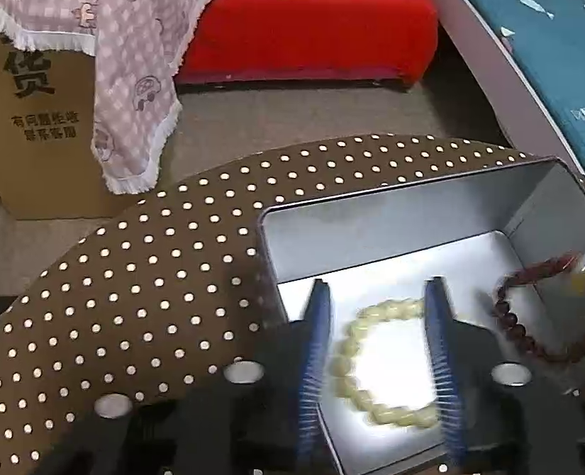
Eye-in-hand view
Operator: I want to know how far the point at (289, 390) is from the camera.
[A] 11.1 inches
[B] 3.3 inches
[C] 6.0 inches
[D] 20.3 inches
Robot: B
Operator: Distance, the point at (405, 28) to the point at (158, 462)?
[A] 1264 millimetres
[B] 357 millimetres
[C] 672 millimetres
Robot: A
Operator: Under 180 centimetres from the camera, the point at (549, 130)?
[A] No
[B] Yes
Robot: B
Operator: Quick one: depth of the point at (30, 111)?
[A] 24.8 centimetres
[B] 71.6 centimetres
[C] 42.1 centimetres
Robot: B
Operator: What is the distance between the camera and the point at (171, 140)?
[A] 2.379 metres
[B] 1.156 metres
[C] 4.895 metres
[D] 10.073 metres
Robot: B
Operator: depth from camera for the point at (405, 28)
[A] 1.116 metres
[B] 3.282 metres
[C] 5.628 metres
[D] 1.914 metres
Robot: A
